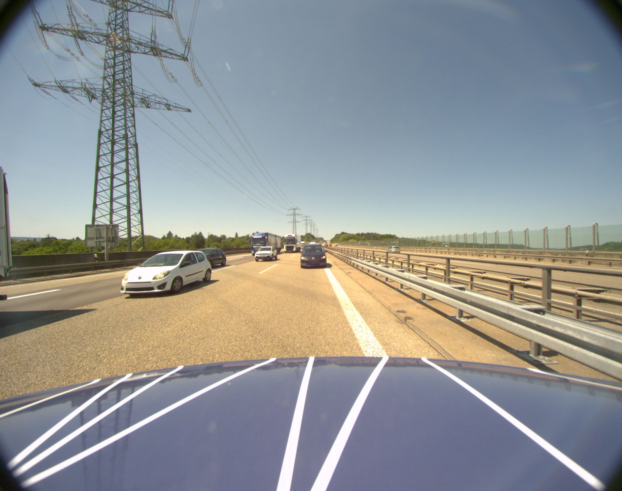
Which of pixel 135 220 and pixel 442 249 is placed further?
pixel 135 220

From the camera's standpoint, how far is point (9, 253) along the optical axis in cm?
532

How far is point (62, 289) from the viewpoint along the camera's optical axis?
385 inches

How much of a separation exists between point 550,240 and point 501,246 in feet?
19.5

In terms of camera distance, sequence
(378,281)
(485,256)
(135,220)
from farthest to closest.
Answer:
(135,220) > (485,256) > (378,281)

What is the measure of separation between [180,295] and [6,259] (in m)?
3.97

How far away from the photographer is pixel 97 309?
6.38 m

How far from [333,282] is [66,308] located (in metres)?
8.78

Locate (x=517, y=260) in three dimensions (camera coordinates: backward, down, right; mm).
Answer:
(-23978, 1400, 22511)

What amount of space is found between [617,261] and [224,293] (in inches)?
1085

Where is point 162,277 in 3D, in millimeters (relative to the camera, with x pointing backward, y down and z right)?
(-7132, 969, -4894)

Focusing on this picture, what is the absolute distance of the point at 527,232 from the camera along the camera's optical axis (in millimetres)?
24638

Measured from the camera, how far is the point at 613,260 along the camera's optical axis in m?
16.7

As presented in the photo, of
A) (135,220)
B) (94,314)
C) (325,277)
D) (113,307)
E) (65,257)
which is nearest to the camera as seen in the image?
(94,314)

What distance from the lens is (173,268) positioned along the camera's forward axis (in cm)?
915

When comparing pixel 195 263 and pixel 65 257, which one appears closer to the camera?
pixel 195 263

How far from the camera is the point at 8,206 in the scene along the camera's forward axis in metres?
5.35

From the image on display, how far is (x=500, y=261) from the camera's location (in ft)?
78.0

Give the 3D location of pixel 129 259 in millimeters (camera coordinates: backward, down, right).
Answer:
(-19527, 994, -16359)

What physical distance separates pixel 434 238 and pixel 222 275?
43.6 meters

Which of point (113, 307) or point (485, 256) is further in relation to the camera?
point (485, 256)

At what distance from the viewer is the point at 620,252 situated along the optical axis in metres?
17.2

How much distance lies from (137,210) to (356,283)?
58752 mm
